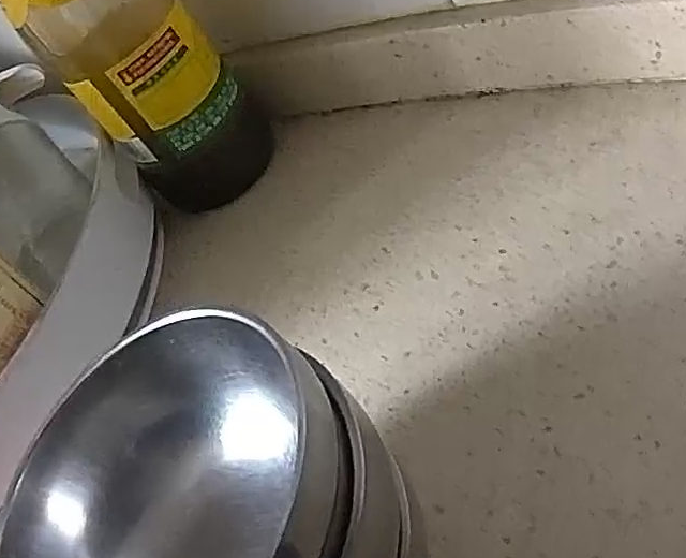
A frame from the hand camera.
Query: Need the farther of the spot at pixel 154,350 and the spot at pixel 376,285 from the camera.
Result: spot at pixel 376,285
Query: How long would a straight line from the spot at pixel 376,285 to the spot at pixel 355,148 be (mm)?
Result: 94
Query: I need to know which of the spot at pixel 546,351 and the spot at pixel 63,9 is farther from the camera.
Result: spot at pixel 63,9
